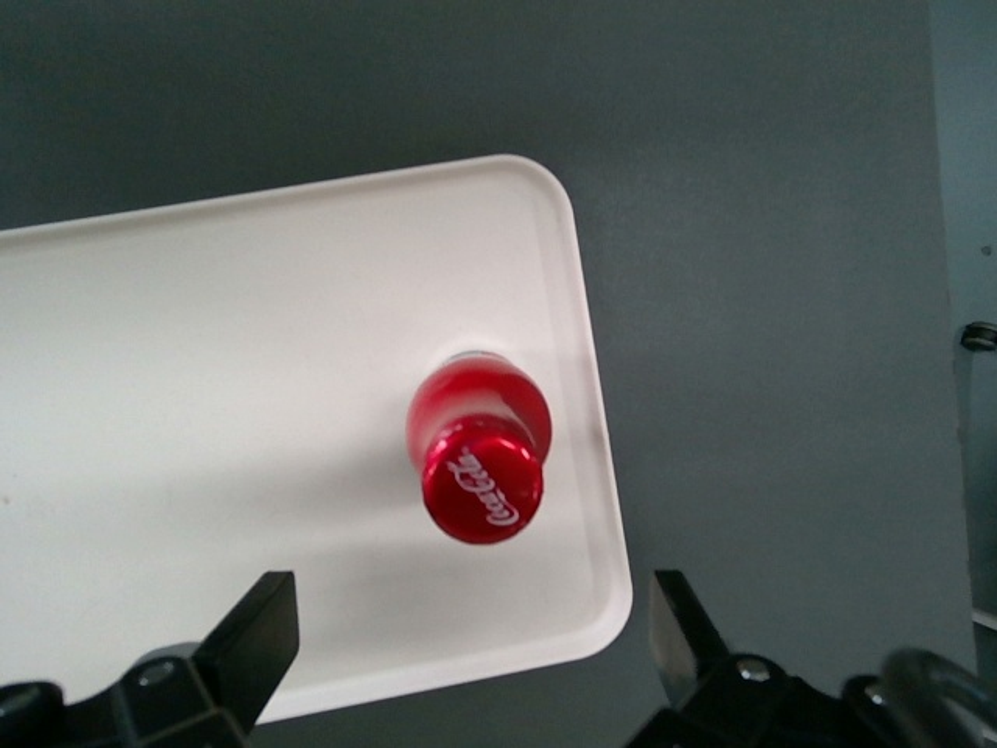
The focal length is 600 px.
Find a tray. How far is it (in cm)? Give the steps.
Position in the image: (187, 438)
Endpoints: (249, 195), (327, 710)
Apparent size = sqrt((327 - 249)**2 + (710 - 195)**2) = 521 px
True size ~ 27.1 cm
Distance from the camera = focal length * true size / apparent size = 600 * 27.1 / 521 = 31.2 cm
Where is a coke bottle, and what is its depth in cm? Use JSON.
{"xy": [477, 449], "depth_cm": 17.2}
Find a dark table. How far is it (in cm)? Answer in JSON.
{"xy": [748, 234], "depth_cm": 32.5}
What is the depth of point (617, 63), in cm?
31.5
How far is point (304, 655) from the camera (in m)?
0.31
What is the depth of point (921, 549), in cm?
34.3
